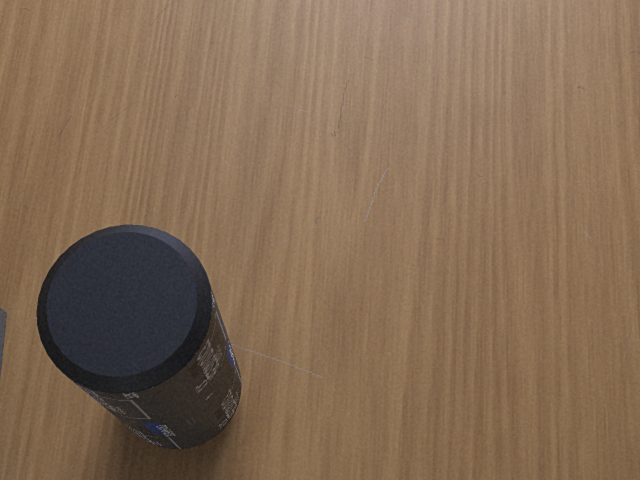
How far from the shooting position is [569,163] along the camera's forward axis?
439 millimetres

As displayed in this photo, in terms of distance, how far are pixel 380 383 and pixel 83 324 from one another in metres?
0.17

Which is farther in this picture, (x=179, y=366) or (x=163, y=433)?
(x=163, y=433)

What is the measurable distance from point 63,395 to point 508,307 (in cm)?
20.1

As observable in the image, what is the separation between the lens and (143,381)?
26.8cm

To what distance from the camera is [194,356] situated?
10.78 inches

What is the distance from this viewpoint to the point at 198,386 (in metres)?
0.30

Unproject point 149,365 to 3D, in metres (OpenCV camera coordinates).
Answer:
(-0.050, 0.037, 0.267)

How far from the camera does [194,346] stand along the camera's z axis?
0.894 ft

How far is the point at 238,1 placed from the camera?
18.45 inches

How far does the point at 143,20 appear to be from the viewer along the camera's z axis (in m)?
0.46

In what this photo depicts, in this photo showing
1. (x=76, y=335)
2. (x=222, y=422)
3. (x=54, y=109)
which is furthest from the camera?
(x=54, y=109)

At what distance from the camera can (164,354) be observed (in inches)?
10.57

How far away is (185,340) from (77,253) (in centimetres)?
4.4

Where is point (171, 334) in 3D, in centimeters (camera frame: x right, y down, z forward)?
(-4.4, 2.8, 27.1)

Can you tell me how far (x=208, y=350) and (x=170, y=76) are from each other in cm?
20.6

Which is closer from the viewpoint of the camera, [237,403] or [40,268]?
[237,403]
